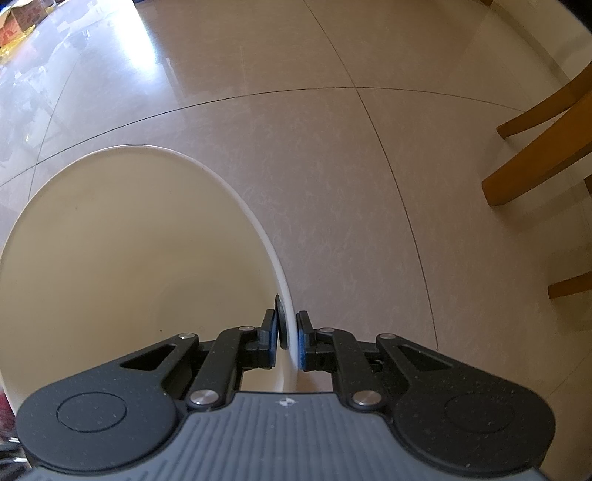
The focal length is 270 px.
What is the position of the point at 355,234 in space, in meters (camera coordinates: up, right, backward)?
(0.037, 0.104, -0.384)

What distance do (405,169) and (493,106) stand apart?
452 mm

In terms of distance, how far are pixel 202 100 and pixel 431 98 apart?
473 millimetres

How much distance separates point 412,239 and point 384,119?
22.8 centimetres

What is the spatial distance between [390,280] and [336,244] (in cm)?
9.7

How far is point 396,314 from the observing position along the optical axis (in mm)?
368

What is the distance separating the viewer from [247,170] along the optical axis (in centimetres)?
38.8

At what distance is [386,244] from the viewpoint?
15.18 inches

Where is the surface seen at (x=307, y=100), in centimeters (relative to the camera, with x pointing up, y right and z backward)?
(27.9, 4.3, -42.1)

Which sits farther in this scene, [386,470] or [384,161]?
[384,161]

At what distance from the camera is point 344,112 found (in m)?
0.422

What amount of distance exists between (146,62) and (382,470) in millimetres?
685

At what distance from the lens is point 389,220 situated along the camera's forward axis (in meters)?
0.393

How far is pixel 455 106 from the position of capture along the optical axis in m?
0.457

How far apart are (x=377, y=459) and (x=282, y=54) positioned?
0.608 meters

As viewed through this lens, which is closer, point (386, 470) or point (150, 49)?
point (386, 470)

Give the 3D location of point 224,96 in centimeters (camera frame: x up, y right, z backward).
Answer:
(28.9, -10.4, -41.2)

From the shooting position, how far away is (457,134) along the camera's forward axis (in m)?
0.440

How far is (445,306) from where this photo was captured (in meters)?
0.375

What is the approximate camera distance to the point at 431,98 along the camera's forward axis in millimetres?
451
